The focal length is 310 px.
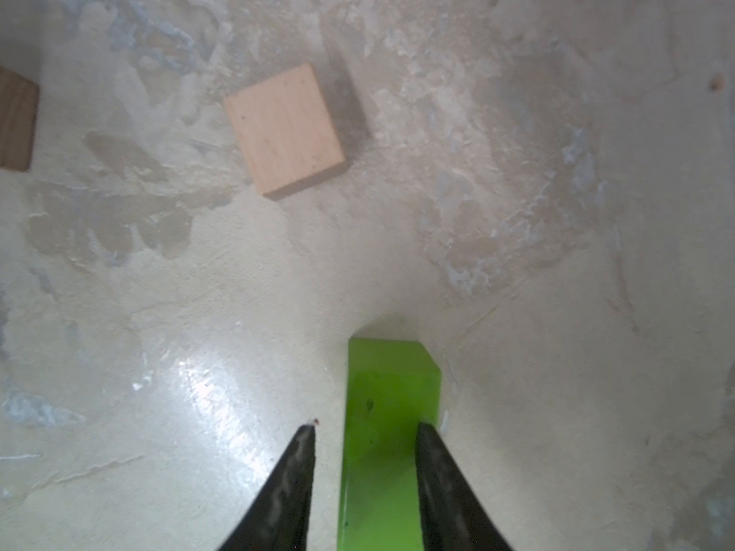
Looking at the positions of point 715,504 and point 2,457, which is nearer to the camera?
point 2,457

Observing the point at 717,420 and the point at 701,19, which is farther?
the point at 717,420

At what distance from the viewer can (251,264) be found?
0.386 ft

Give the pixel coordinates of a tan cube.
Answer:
(285, 129)

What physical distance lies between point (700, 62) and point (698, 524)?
0.621 ft

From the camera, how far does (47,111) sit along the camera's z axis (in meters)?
0.11

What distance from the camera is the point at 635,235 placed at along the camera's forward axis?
12.7 cm

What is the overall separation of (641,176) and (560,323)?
0.06m

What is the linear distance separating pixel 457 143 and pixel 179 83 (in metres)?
0.10

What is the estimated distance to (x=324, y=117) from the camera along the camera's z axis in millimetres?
94

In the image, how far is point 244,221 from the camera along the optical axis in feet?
0.38

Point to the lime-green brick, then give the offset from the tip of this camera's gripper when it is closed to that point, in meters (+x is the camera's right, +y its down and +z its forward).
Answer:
(388,381), offset (0.008, -0.019, -0.001)

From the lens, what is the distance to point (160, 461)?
0.12 m

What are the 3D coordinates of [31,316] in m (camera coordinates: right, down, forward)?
(-0.124, 0.014, 0.114)

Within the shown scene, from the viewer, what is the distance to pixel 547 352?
0.428 ft

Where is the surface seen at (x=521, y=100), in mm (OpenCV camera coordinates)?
(58, -62, 118)

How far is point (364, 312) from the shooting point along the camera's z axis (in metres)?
0.12

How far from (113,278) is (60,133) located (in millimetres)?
50
